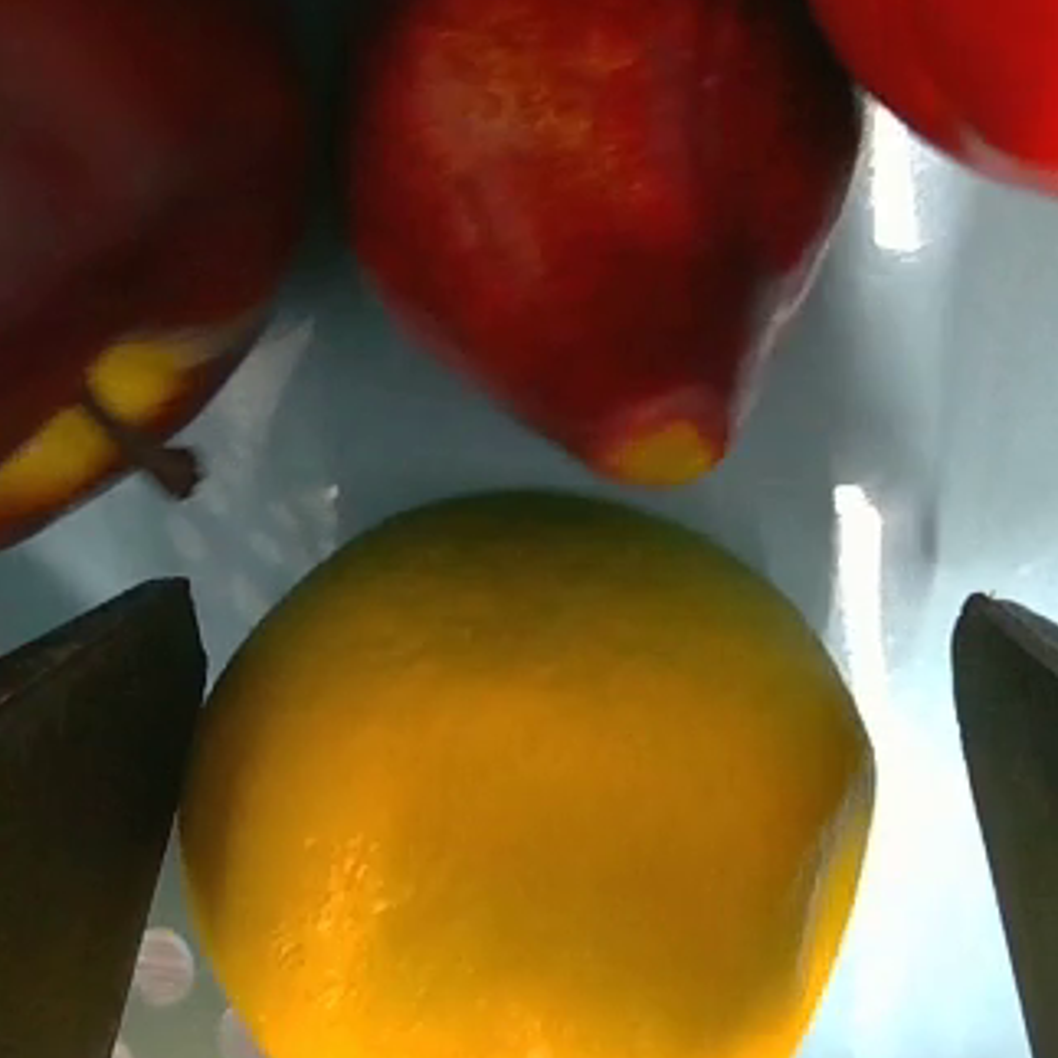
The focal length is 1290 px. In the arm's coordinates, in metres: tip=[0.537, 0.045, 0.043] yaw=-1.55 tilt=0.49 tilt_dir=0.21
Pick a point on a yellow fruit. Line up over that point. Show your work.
Yellow fruit: pixel (532, 787)
Going straight down, the gripper lands at: (575, 609)
Error right in the image ~ 0.001 m
Error up in the image ~ 0.004 m
Image right, in the arm's axes = (cos(yaw), sin(yaw)) = (cos(-1.55), sin(-1.55)) = (0.021, -1.000)
Image up, in the arm's axes = (-sin(yaw), cos(yaw)) = (1.000, 0.021)
Move = error right * image right + error up * image up = 0.001 * (0.021, -1.000) + 0.004 * (1.000, 0.021) = (0.004, -0.001) m
Goal = tip + move = (0.537, 0.045) + (0.004, -0.001) = (0.541, 0.044) m
Distance to move = sqrt(0.004**2 + (-0.001)**2) = 0.004 m
Already lined up (within 0.02 m)? 0.004 < 0.02, so yes
